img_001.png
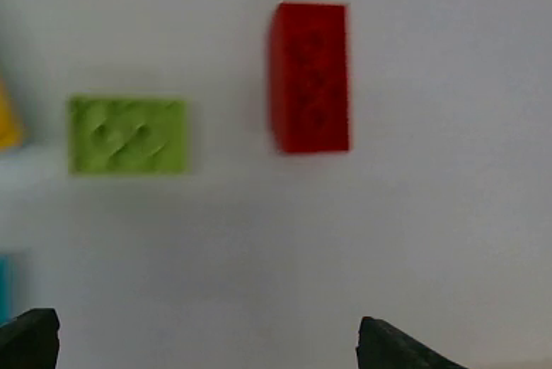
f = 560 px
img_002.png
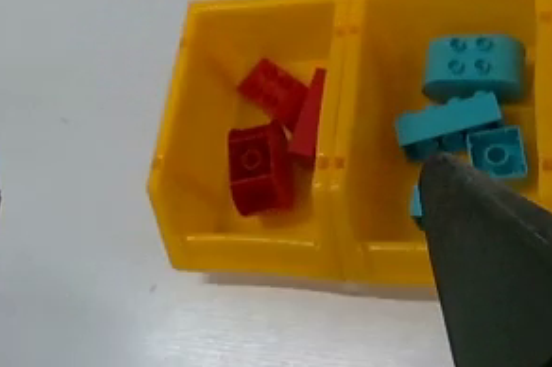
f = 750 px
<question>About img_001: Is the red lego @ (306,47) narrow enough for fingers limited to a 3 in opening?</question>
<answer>yes</answer>
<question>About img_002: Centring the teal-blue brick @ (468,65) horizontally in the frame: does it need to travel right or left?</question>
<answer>left</answer>
